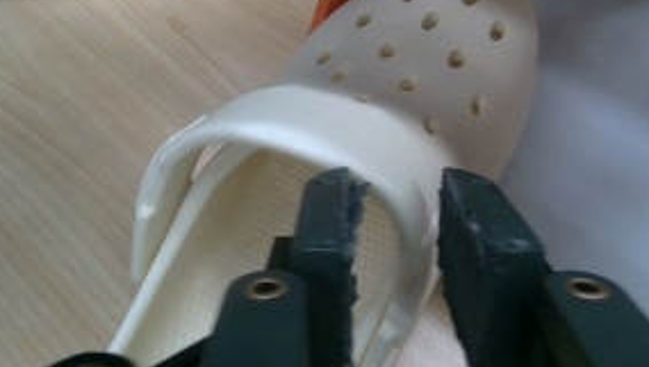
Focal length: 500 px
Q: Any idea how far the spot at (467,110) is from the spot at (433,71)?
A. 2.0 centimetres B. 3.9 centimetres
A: A.
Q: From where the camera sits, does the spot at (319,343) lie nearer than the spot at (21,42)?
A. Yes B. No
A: A.
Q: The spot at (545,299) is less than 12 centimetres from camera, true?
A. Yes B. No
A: A.
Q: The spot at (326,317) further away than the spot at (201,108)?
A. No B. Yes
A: A.
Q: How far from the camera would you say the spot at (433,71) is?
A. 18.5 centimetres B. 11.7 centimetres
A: A.
